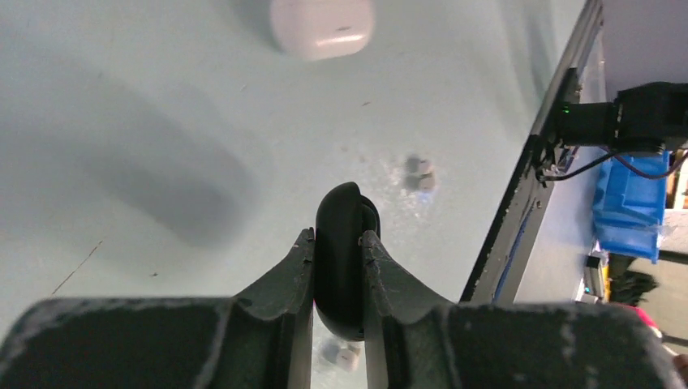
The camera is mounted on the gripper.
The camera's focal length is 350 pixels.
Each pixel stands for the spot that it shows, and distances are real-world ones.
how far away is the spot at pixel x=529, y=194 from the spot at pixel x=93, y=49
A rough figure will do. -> approx. 50cm
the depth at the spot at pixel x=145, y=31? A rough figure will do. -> approx. 14cm
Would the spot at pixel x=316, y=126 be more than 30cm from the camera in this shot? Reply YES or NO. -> NO
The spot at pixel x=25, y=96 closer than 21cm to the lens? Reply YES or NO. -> YES
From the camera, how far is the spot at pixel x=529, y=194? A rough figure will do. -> approx. 48cm
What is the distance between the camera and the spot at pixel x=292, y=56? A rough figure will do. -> approx. 19cm
